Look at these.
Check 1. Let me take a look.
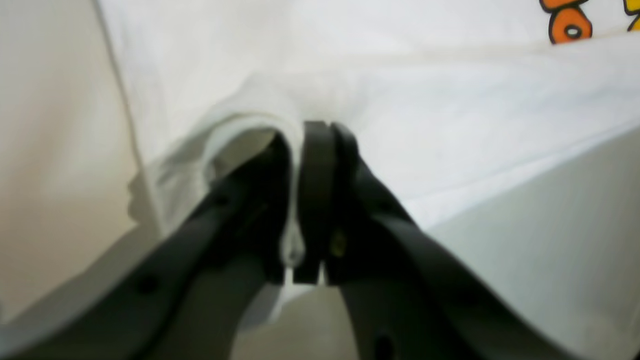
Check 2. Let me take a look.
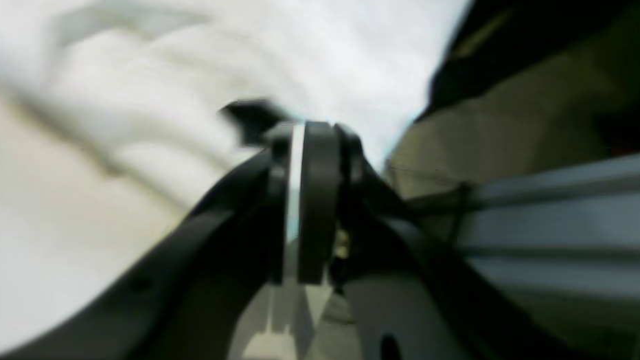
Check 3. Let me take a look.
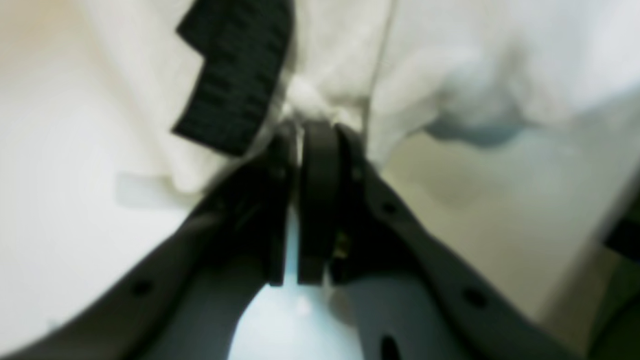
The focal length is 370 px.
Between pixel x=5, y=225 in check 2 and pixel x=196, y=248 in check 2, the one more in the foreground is pixel x=196, y=248 in check 2.
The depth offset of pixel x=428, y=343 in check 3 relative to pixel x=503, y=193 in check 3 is -9.1 centimeters.
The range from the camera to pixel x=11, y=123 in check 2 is 17.9 centimeters.
